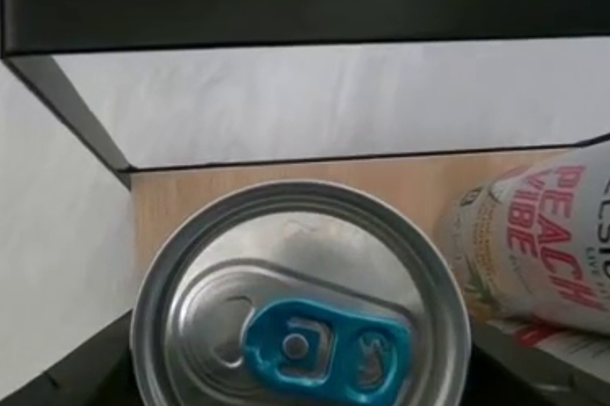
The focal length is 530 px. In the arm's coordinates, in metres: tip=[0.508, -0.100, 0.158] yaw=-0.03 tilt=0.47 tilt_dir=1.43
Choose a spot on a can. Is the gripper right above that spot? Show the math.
Can: pixel (300, 323)
Spot straight below the gripper: (288, 340)
Gap right in the picture ≈ -0.001 m
Gap up in the picture ≈ 0.004 m
Picture right, in the arm's axes = (cos(yaw), sin(yaw)) = (cos(-0.03), sin(-0.03)) = (1.000, -0.030)
Picture up, in the arm's axes = (-sin(yaw), cos(yaw)) = (0.030, 1.000)
Move = gap right × picture right + gap up × picture up = -0.001 × (1.000, -0.030) + 0.004 × (0.030, 1.000) = (-0.001, 0.004) m
New position = tip + move = (0.508, -0.100) + (-0.001, 0.004) = (0.507, -0.096) m
Length of the move = √((-0.001)² + 0.004²) = 0.004 m
Lined up (within 0.02 m)? 0.004 < 0.02, so yes
